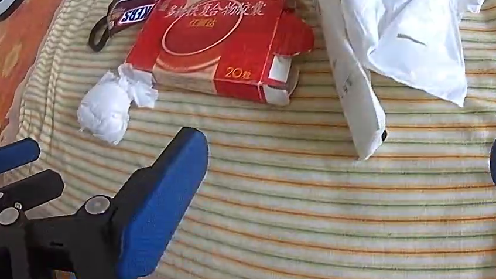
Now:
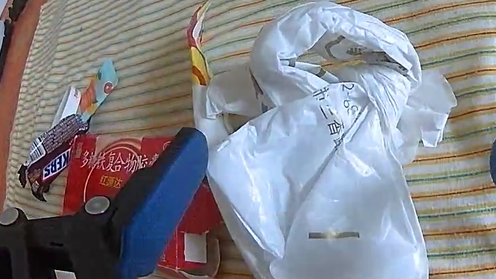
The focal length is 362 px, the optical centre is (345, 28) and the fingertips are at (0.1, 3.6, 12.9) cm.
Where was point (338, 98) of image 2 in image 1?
out of view
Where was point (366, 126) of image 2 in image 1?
out of view
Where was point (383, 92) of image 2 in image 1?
out of view
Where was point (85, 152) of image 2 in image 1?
[173, 6]
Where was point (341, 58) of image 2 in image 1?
out of view
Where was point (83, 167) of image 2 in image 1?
[168, 17]
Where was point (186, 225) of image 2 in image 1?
[278, 49]
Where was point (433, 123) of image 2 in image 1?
out of view
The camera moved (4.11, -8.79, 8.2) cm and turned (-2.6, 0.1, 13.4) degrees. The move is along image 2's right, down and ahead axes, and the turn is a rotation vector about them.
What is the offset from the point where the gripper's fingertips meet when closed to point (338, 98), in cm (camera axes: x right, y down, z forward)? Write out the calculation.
Same point in image 1: out of view, so can't triangulate
Depth by eye ≈ 13.5 cm
Right of the camera = (x − centre x) × depth ÷ focal length = (338 − 345) × 13.5 ÷ 362 = -0.3 cm
Down from the camera = (y − centre y) × depth ÷ focal length = (98 − 28) × 13.5 ÷ 362 = 2.6 cm
Offset = (right, down, depth) − fingertips = (-0.3, 2.6, 13.5) − (0.1, 3.6, 12.9) = (-0.4, -1.0, 0.6) cm
Would the fingertips close on that exact spot? maybe
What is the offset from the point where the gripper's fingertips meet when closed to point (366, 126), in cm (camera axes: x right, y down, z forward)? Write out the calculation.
Same point in image 1: out of view, so can't triangulate
Depth by eye ≈ 13.5 cm
Right of the camera = (x − centre x) × depth ÷ focal length = (366 − 345) × 13.5 ÷ 362 = 0.8 cm
Down from the camera = (y − centre y) × depth ÷ focal length = (126 − 28) × 13.5 ÷ 362 = 3.7 cm
Offset = (right, down, depth) − fingertips = (0.8, 3.7, 13.5) − (0.1, 3.6, 12.9) = (0.7, 0.1, 0.6) cm
Would the fingertips close on that exact spot? maybe
